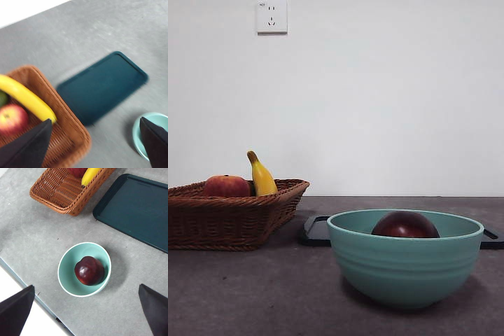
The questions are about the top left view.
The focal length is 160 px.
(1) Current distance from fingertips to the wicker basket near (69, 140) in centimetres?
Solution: Close to 30.1 centimeters.
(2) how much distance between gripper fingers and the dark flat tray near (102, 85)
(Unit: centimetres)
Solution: 37.3 centimeters, roughly.
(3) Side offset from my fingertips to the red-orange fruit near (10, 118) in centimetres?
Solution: That's 18.7 centimeters to the left.
